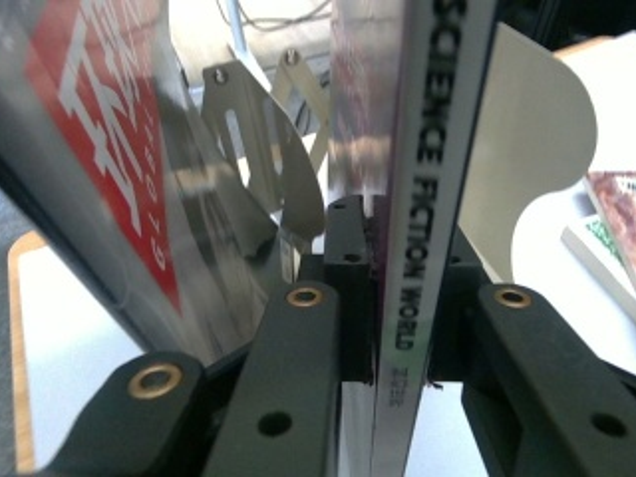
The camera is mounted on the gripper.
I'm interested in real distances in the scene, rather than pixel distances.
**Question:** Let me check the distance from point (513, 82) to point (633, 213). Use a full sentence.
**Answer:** distance from point (513, 82) to point (633, 213) is roughly 17.9 centimeters

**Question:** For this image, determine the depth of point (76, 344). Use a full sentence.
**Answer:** Along the camera's viewing axis, point (76, 344) is 32.3 centimeters out.

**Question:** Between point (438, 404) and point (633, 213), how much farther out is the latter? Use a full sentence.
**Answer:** Behind point (438, 404), at a greater camera distance, sits point (633, 213), by 5.5 centimeters.

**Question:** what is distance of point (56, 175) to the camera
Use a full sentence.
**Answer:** In this image, the depth of point (56, 175) is roughly 5.2 centimeters.

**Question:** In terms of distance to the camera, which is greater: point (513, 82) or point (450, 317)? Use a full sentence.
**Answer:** Of the pair point (513, 82) and point (450, 317), the one farther out is point (513, 82).

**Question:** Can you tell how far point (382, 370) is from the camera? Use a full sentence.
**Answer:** Point (382, 370) is at a depth of 7.7 centimeters.

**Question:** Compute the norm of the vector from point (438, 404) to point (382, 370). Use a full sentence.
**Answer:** The straight-line distance between point (438, 404) and point (382, 370) is 22.3 centimeters.

